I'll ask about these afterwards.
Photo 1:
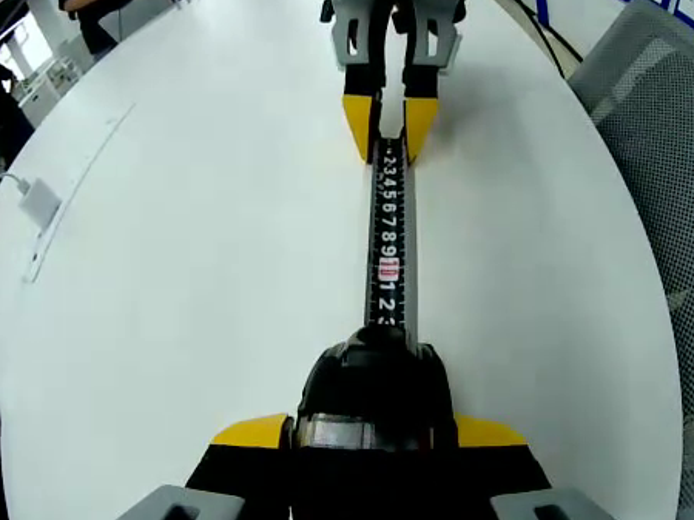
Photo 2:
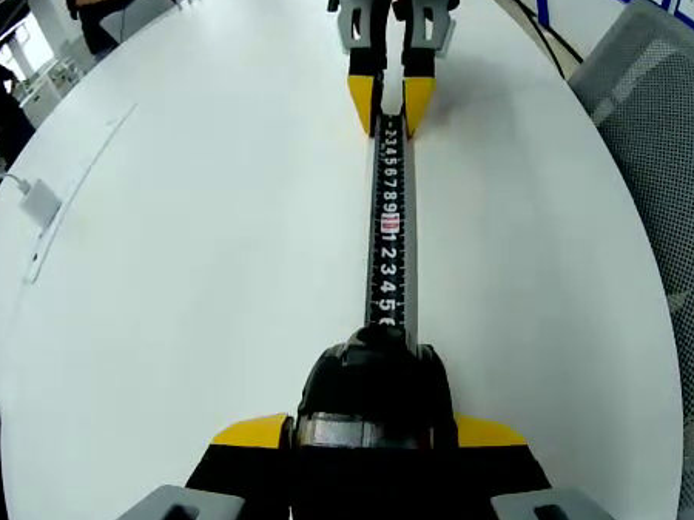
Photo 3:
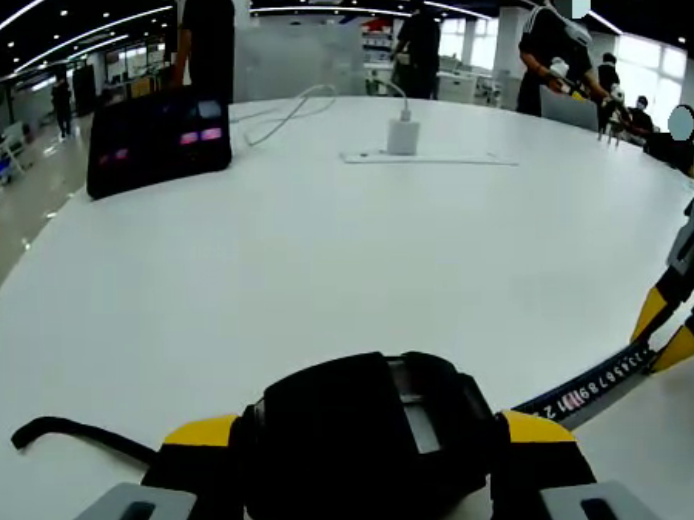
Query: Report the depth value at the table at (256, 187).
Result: 38.2 centimeters
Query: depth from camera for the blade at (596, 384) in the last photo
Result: 14.5 centimeters
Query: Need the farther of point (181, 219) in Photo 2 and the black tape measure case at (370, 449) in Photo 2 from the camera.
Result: point (181, 219) in Photo 2
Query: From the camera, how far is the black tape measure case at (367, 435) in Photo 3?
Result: 6.9 centimeters
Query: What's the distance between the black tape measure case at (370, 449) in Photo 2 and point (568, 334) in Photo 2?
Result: 15.0 centimeters
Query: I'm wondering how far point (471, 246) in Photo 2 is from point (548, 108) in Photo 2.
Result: 19.4 centimeters
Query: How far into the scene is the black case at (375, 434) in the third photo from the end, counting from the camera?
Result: 7.7 centimeters
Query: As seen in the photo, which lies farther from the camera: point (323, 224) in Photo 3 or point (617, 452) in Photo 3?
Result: point (323, 224) in Photo 3
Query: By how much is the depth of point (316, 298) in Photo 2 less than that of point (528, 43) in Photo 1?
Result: 13.1 centimeters
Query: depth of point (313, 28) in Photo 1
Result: 40.1 centimeters
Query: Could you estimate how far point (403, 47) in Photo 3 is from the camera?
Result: 232.4 centimeters
